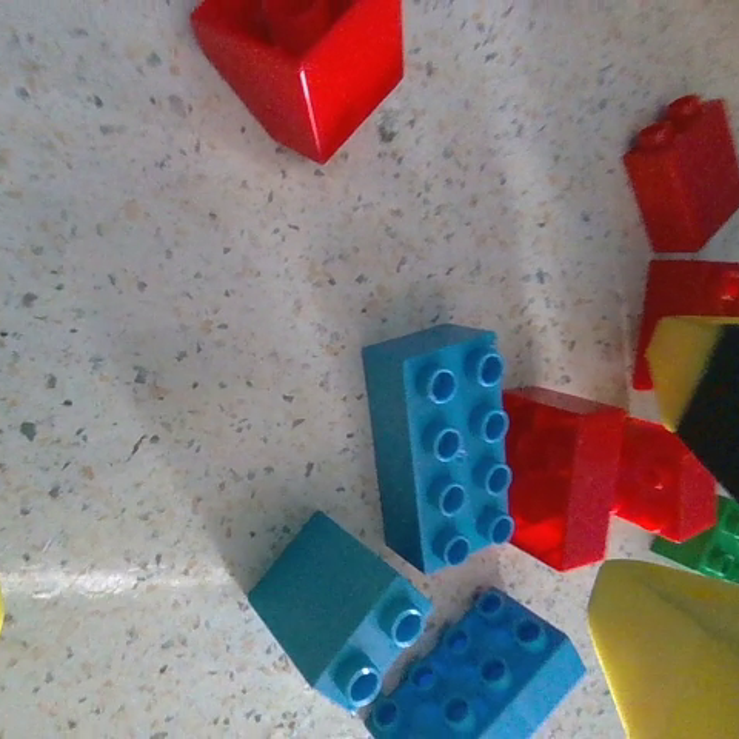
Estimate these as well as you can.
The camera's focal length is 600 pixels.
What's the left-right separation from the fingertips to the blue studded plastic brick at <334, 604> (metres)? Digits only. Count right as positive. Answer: 0.01
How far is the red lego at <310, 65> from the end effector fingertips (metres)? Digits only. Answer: 0.09
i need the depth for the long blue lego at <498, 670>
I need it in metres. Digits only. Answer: 0.18
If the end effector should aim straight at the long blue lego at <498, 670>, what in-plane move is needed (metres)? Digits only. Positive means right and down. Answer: [0.06, 0.09]
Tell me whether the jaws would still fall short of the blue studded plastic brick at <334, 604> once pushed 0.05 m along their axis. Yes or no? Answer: No
